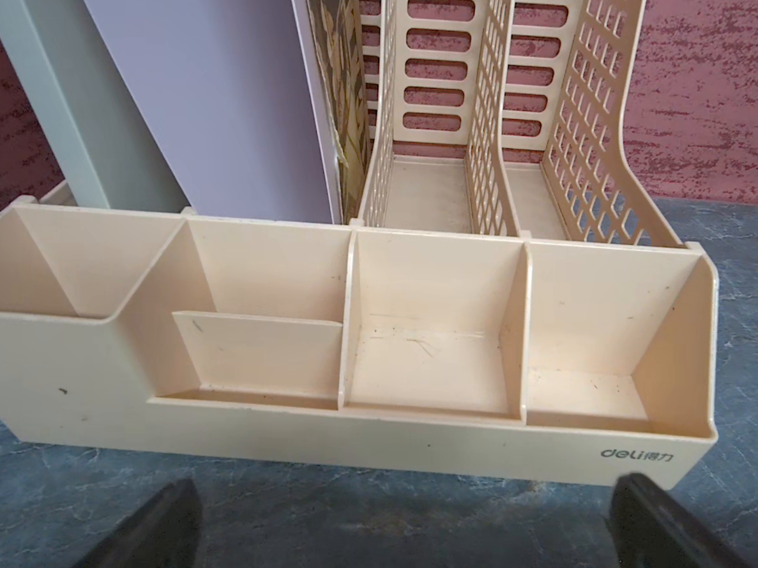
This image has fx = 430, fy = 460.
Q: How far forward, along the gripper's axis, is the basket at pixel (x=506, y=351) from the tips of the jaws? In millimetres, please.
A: That'd be 111 millimetres.
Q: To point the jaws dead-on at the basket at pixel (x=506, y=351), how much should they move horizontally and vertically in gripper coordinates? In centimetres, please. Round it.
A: Move the gripper 5 centimetres right and 5 centimetres down.
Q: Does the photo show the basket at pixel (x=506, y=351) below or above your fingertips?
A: The basket at pixel (x=506, y=351) appears above the fingertips in the photo.
